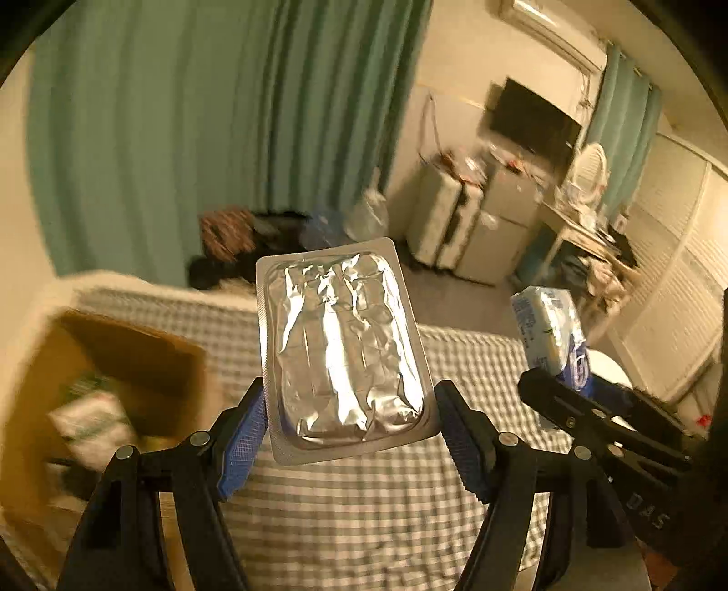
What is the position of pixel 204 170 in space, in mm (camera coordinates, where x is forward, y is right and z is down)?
(1091, -723, -683)

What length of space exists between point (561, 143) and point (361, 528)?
7.512 ft

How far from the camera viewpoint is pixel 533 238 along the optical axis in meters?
1.702

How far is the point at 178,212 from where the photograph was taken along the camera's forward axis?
0.915 metres

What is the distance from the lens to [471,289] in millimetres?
1727

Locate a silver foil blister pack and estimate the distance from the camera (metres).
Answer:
[341,350], 0.112 metres

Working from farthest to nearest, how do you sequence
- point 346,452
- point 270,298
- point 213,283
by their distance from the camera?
point 213,283, point 270,298, point 346,452

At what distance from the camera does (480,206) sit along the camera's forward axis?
1.414 metres

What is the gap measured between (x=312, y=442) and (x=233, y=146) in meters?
1.686

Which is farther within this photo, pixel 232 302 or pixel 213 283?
pixel 213 283

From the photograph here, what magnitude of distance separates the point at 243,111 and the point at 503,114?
63.39 inches

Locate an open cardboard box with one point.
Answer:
[105,364]

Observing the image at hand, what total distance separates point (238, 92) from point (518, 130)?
172.5 cm

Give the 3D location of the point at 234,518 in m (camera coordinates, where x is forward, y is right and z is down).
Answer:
(0.229, -0.134, 0.233)

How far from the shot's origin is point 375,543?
24.0cm

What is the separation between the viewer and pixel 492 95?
1.217 metres

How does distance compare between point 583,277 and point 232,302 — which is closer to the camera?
point 232,302

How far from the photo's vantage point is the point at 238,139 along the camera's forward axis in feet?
4.263

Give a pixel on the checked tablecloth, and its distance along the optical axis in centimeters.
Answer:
(373, 509), 27.1 centimeters

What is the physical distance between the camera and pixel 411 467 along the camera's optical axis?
12.37 inches
